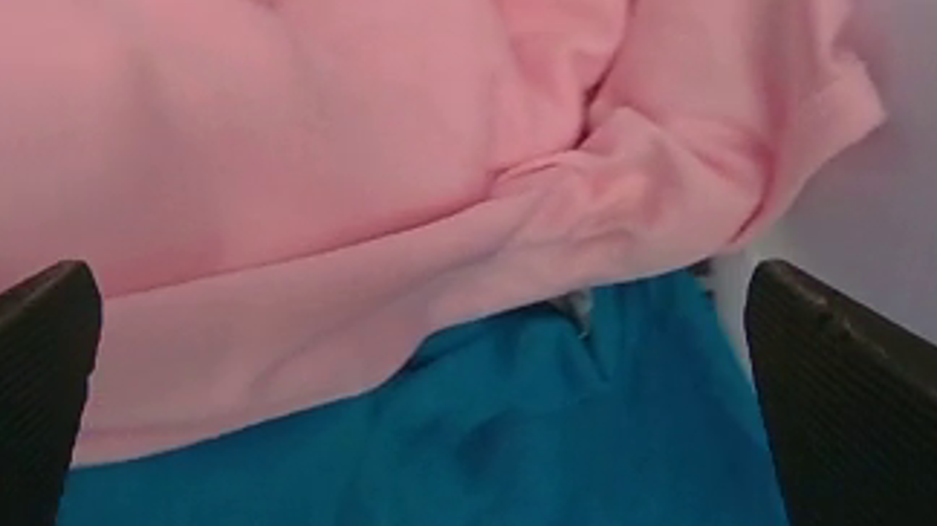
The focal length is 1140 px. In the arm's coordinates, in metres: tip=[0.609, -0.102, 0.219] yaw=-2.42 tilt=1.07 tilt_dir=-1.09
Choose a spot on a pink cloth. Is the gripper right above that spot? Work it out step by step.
Pink cloth: pixel (391, 24)
Going straight down, the gripper lands at: (259, 293)
Gap right in the image: about 0.035 m
Gap up in the image: about 0.062 m
Image right, in the arm's axes = (cos(yaw), sin(yaw)) = (cos(-2.42), sin(-2.42)) = (-0.751, -0.661)
Image up, in the arm's axes = (-sin(yaw), cos(yaw)) = (0.661, -0.751)
Move = gap right * image right + gap up * image up = 0.035 * (-0.751, -0.661) + 0.062 * (0.661, -0.751) = (0.015, -0.070) m
Goal = tip + move = (0.609, -0.102) + (0.015, -0.070) = (0.624, -0.172) m
Length of the move = sqrt(0.015^2 + (-0.070)^2) = 0.072 m
Lined up (within 0.02 m)? 0.072 >= 0.02, so no
